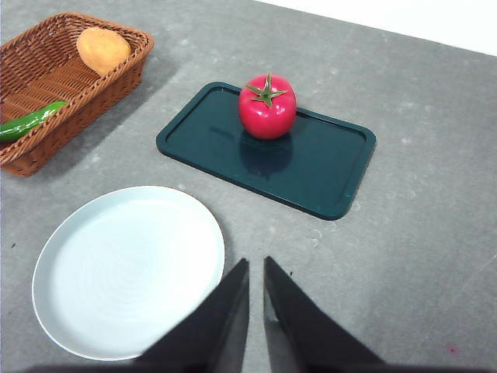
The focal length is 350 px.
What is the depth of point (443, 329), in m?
0.330
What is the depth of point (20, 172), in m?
0.427
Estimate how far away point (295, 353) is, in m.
0.071
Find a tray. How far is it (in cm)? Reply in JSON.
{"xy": [326, 166], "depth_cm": 44.9}
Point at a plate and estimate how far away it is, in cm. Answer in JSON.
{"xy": [128, 268], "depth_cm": 36.0}
